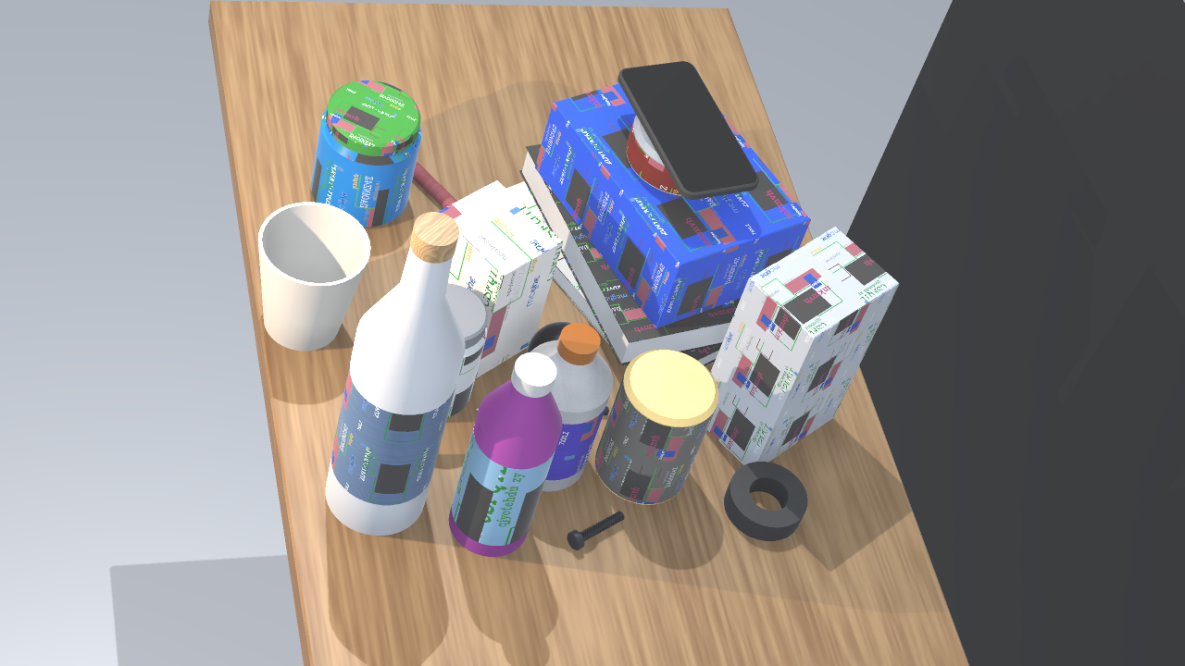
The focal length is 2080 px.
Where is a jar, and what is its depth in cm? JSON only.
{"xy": [367, 152], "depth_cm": 168.2}
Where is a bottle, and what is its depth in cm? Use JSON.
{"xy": [398, 391], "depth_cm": 142.7}
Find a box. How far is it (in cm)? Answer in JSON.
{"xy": [796, 345], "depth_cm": 156.2}
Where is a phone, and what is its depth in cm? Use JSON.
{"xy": [688, 130], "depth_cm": 166.2}
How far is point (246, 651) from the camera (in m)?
2.42
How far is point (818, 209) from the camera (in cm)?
309.5
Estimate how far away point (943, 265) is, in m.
2.15
